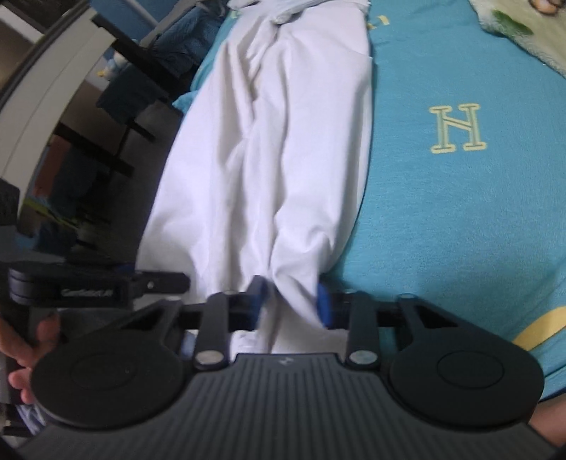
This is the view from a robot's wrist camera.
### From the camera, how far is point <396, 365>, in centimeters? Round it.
About 5 centimeters.

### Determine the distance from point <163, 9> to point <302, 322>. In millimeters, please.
About 1480 millimeters.

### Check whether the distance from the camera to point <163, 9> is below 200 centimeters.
Yep.

